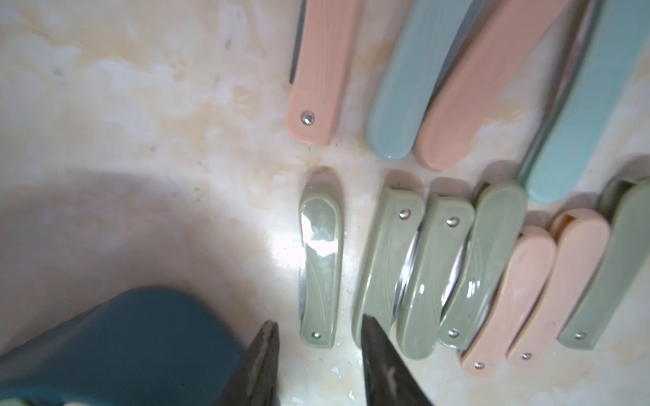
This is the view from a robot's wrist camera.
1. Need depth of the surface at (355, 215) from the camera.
It's 13.4 cm away.
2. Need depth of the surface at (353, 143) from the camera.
It's 12.0 cm away.
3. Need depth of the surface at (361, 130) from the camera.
It's 11.7 cm away.
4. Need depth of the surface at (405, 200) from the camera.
It's 12.4 cm away.
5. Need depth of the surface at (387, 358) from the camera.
It's 7.4 cm away.
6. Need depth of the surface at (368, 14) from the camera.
It's 10.1 cm away.
